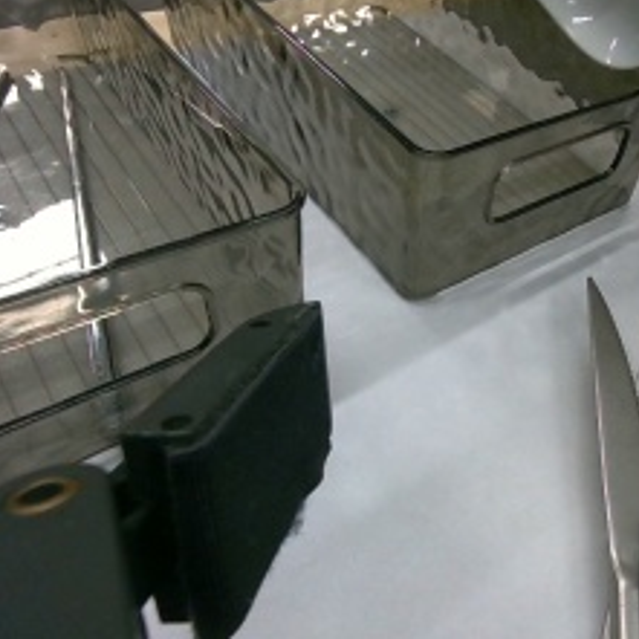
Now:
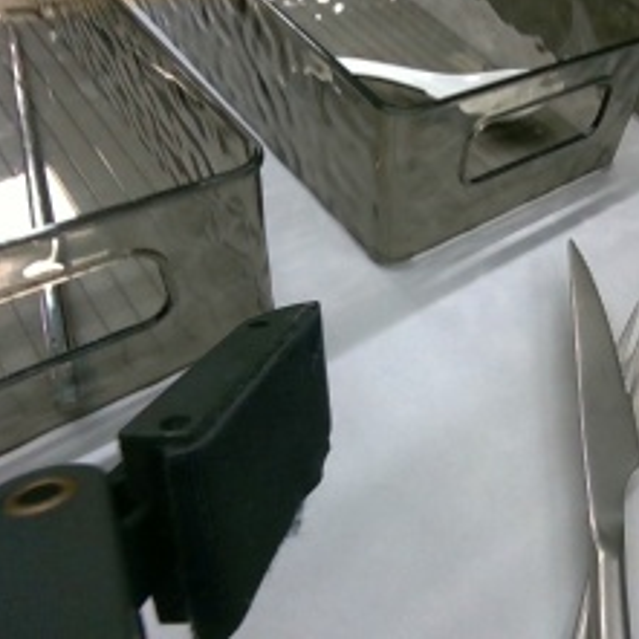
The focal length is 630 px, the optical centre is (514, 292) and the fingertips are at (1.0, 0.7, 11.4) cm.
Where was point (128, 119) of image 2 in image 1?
[170, 159]
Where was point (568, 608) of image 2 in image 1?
[588, 635]
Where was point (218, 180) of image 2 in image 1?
[260, 221]
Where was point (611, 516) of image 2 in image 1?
[631, 546]
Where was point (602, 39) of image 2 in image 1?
[620, 84]
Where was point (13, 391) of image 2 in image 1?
[61, 417]
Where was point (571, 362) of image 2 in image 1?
[590, 396]
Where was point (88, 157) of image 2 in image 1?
[131, 194]
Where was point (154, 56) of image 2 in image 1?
[203, 104]
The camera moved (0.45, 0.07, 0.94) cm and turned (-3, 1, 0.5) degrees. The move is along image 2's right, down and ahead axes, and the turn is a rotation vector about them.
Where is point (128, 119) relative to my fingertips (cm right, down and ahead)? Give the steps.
In image 1: (170, 159)
Lens distortion: small
With the camera's turn undone = (170, 159) rotated by (3, -1, -0.5) degrees = (150, 126)
Shift in x = 150 - 128 = 22 px
Pixels from centre = 150 - 514 = -364 px
Depth = (focal length * move right - pixels from centre * move ahead) / shift = (630 * 0.45 - (-364) * 0.94) / 22 = (283.5 - (-342.16)) / 22 = 625.66 / 22 = 28.4 cm
Right of the camera ≈ -17.6 cm
Down from the camera ≈ -7.9 cm
Offset = (right, down, depth) - fingertips = (-17.6, -7.9, 28.4) - (1.0, 0.7, 11.4) = (-18.6, -8.6, 17.0) cm
Between the fingers? no
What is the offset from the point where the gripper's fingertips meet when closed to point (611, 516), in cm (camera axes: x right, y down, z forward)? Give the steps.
In image 1: (631, 546)
Lens distortion: small
With the camera's turn undone = (631, 546) rotated by (3, -1, -0.5) degrees = (620, 507)
Shift in x = 620 - 611 = 9 px, too small to triangulate
Depth by eye ≈ 19.3 cm
Right of the camera = (x - centre x) * depth / focal length = (611 - 514) * 19.3 / 630 = 3.0 cm
Down from the camera = (y - centre y) * depth / focal length = (516 - 292) * 19.3 / 630 = 6.9 cm
Offset = (right, down, depth) - fingertips = (3.0, 6.9, 19.3) - (1.0, 0.7, 11.4) = (2.0, 6.2, 7.9) cm
Between the fingers? no
